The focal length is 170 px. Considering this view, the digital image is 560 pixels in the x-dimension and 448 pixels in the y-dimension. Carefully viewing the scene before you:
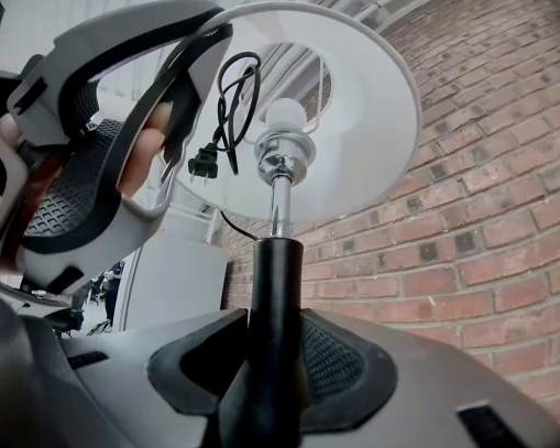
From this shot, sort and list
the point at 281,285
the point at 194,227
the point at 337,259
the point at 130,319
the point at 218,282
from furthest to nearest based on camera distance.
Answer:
the point at 194,227, the point at 218,282, the point at 130,319, the point at 337,259, the point at 281,285

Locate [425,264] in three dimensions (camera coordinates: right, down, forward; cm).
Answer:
(30.7, 8.4, 28.3)

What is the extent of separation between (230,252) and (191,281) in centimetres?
38.6

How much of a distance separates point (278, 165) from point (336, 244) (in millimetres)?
427

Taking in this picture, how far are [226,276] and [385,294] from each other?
1001 millimetres

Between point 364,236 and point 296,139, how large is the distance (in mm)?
387

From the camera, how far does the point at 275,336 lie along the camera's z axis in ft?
0.304

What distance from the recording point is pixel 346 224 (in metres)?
0.487

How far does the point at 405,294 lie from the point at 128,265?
3.545 ft

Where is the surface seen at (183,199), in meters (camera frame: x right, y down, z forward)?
(-1.637, -0.418, 2.554)

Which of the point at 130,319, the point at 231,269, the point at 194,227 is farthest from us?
the point at 194,227

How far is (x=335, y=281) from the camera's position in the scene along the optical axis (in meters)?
0.453

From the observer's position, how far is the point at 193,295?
800 mm

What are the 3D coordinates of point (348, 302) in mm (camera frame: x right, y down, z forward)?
(181, 205, 397)

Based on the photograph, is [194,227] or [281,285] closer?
[281,285]

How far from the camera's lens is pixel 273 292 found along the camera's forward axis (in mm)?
97

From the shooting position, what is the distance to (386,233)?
0.377 m

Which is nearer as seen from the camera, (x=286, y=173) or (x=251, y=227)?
(x=286, y=173)

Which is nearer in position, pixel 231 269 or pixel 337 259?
pixel 337 259

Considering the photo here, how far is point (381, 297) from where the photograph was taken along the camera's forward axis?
33.6 centimetres

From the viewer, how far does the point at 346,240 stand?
470 mm

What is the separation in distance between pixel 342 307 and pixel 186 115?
0.486 m

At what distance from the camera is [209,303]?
846 mm
